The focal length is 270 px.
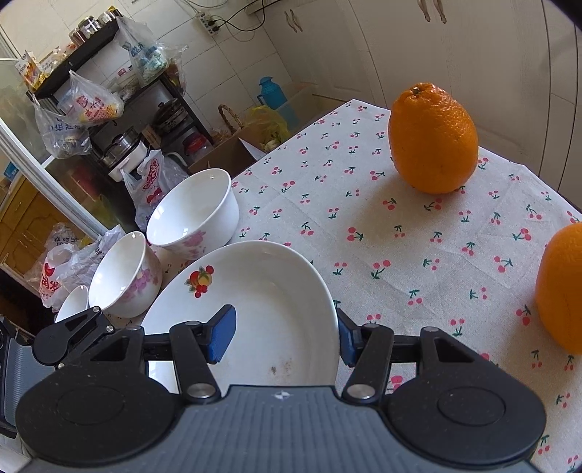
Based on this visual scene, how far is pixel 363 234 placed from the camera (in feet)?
0.729

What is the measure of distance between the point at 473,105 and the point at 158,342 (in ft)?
3.324

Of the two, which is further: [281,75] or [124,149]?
[281,75]

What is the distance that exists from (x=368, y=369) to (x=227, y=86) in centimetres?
180.5

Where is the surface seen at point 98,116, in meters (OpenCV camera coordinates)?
(-0.841, -0.608, 0.922)

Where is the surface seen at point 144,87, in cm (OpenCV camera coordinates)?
(-65.9, -77.7, 101.0)

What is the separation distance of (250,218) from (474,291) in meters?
0.231

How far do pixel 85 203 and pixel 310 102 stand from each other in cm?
143.5

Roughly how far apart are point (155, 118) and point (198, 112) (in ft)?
1.040

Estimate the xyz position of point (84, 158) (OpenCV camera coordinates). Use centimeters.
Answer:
(-100.6, -46.8, 105.9)

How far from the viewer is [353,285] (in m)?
0.201

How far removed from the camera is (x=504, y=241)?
0.513ft

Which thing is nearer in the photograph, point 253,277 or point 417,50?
point 253,277

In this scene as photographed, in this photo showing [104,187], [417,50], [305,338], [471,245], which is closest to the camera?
[305,338]

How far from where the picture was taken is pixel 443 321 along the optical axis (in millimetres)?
153

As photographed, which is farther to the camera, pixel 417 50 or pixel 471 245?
pixel 417 50

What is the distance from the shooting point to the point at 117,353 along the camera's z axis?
0.248 feet

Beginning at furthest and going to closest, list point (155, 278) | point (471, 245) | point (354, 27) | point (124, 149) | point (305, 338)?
point (124, 149) > point (354, 27) > point (155, 278) > point (471, 245) > point (305, 338)

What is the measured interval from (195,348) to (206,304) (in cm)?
11.4

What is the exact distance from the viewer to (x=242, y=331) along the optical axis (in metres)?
0.162

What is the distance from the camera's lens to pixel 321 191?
27.4 cm

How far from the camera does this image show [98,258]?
75.9 centimetres

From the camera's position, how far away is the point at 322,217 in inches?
10.01
